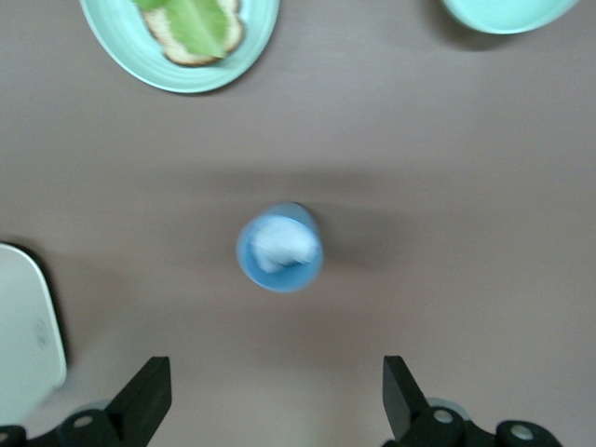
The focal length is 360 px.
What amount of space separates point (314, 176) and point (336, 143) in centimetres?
4.5

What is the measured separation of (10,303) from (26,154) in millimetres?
182

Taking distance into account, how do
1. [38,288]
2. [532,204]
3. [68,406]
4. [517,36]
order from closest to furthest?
1. [517,36]
2. [532,204]
3. [38,288]
4. [68,406]

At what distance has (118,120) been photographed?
0.41 meters

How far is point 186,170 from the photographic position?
0.43m

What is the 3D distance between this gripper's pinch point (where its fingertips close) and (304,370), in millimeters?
380

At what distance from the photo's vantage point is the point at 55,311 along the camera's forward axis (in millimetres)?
503

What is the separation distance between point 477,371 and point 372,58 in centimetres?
43.6

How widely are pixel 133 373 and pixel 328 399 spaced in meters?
0.29

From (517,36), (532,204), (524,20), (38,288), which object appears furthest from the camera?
(38,288)

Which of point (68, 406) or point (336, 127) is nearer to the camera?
point (336, 127)

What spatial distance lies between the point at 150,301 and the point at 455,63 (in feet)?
1.55

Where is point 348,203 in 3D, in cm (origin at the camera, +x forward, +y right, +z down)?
(43.3, 5.7, -2.9)

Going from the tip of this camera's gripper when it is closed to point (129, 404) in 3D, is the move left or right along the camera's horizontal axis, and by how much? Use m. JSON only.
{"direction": "left", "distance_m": 0.045}

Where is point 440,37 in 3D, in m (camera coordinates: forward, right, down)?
(0.371, 0.145, -0.197)

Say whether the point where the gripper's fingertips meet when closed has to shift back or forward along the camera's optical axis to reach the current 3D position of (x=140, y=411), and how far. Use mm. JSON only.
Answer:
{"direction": "back", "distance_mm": 42}

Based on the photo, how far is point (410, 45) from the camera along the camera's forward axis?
1.230ft

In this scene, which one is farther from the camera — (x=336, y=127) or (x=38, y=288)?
(x=38, y=288)

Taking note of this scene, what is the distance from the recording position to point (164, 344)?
0.51 meters

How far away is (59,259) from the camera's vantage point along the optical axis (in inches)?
18.72

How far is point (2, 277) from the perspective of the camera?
0.44 metres

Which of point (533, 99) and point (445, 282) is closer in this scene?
point (533, 99)

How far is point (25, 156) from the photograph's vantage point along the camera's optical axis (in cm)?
43.2

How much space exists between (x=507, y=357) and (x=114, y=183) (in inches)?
22.30

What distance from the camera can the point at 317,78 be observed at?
39.0cm

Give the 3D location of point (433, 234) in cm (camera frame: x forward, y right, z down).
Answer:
(44.1, 16.2, 0.8)

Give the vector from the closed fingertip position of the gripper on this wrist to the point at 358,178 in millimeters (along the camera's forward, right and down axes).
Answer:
(259, 77, -120)
